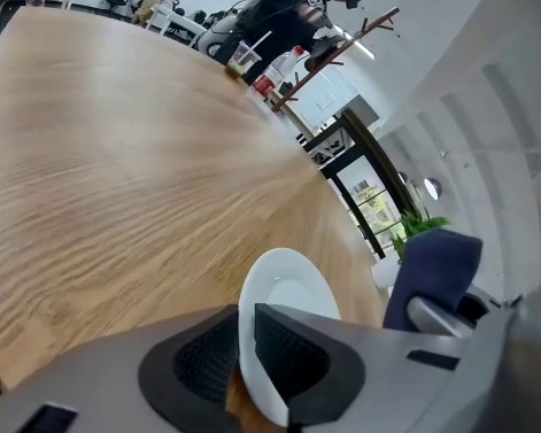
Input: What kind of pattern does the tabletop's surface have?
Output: The tabletop has a light brown wood grain with fine streaks running across it.
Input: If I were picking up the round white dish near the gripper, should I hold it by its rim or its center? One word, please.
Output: Rim
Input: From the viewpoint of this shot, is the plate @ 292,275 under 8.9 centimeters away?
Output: no
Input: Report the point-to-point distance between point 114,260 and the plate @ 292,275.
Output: 14.4 centimeters
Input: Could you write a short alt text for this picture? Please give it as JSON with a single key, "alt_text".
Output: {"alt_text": "Tilted wide-angle view past dark gripper fingers to a white plate on a wooden table, with a green plant and a bright room beyond."}
